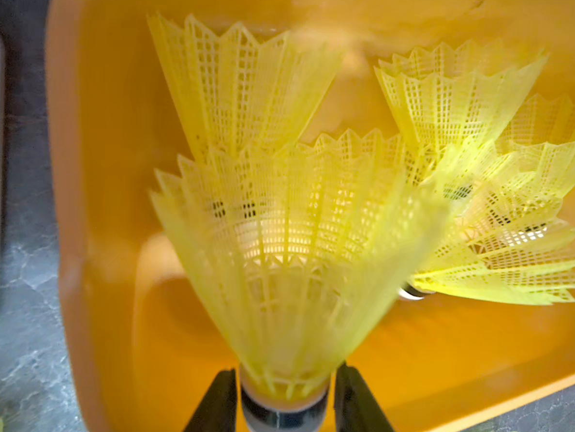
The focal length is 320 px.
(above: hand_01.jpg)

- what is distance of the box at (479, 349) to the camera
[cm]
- 16.7 centimeters
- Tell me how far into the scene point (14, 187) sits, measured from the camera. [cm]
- 12.0 centimeters
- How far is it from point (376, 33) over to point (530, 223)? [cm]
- 11.6 centimeters
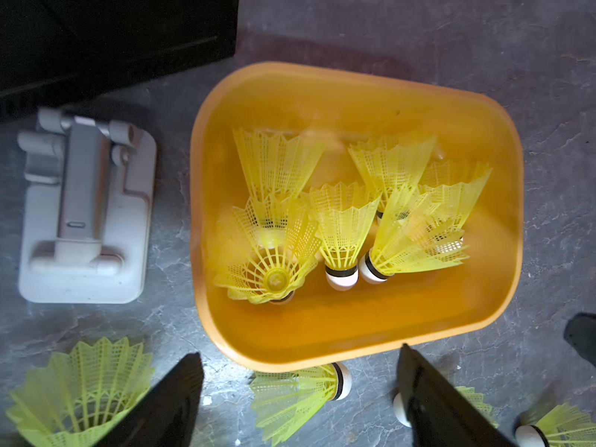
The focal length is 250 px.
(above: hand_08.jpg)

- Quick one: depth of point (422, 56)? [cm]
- 24.4 centimeters
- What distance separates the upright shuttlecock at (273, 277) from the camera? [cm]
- 17.3 centimeters
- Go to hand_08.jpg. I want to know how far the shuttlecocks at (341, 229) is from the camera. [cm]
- 16.8 centimeters
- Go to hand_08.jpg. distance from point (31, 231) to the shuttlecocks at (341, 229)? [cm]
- 18.9 centimeters
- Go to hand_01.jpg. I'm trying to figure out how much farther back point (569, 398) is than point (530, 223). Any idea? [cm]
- 12.1 centimeters
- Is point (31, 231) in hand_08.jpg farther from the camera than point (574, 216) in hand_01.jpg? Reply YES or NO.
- NO
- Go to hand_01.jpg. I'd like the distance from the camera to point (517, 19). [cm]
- 14.1 centimeters
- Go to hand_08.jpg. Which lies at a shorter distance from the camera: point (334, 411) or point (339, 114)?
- point (339, 114)
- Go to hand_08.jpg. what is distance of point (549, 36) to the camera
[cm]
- 29.5 centimeters
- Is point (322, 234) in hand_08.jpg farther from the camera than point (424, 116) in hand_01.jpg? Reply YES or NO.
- YES
